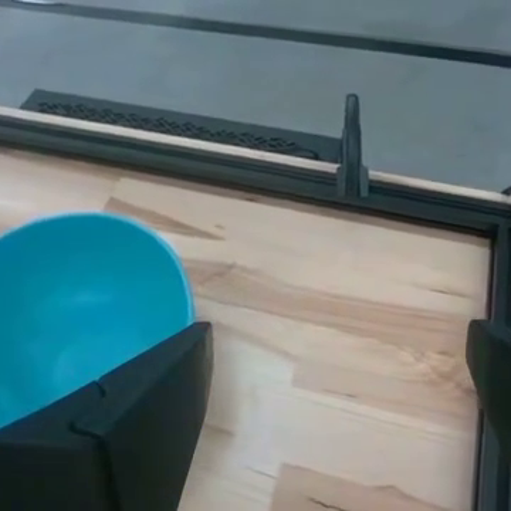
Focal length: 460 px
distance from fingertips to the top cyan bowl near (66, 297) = 24.2 cm
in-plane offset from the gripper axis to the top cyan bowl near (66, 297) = left: 15.8 cm, down: 7.1 cm
